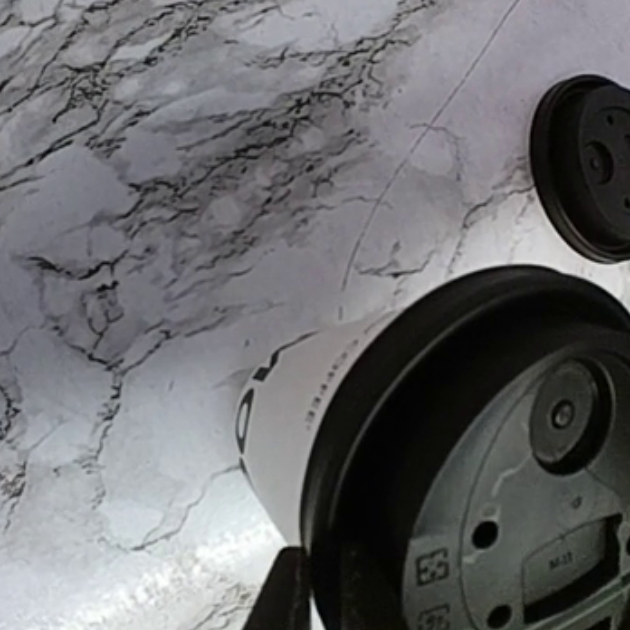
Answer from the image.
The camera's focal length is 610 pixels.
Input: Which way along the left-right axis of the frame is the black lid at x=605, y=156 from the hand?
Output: right
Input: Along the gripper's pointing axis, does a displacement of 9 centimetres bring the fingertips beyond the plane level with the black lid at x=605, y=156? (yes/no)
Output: no
